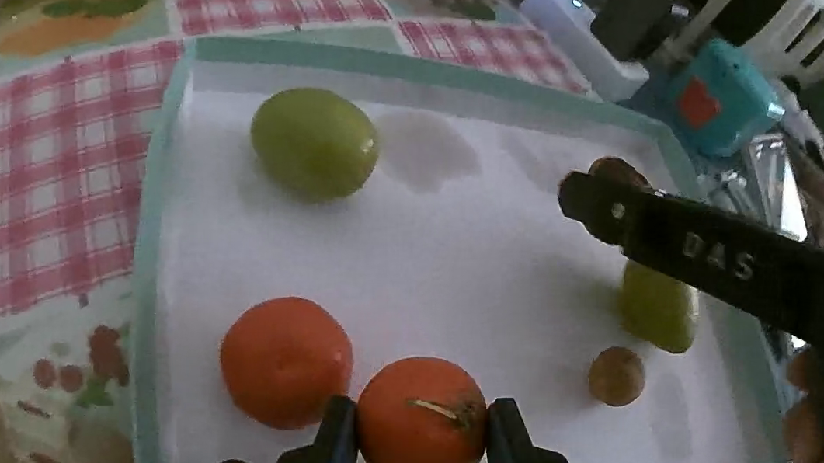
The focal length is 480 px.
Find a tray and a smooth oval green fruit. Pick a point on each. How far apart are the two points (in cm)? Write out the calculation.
Tray: pixel (457, 259), depth ~ 20.0 cm
Smooth oval green fruit: pixel (314, 139), depth ~ 16.1 cm
Gap in the image plane ~ 6.7 cm
Depth gap = 20.0 - 16.1 = 3.9 cm
Total distance = sqrt(gap in the image plane**2 + depth gap**2) = sqrt(6.7**2 + 3.9**2) = 7.8 cm
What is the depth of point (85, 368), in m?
0.130
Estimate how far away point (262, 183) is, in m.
0.181
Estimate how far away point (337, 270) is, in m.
0.178
